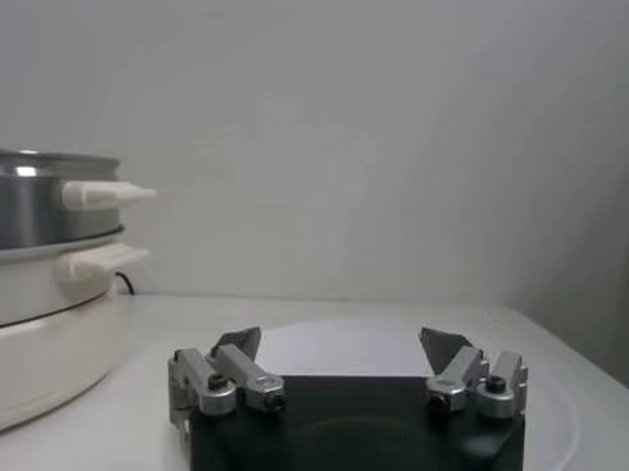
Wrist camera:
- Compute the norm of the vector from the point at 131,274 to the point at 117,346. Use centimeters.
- 31.1 centimetres.
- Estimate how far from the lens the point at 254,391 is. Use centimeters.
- 14.3 centimetres.
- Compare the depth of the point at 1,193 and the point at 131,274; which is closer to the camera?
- The point at 1,193.
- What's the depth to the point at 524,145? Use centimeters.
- 67.0 centimetres.
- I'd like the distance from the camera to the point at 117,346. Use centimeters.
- 44.8 centimetres.
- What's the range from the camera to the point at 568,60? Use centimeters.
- 64.6 centimetres.
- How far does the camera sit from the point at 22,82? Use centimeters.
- 69.9 centimetres.
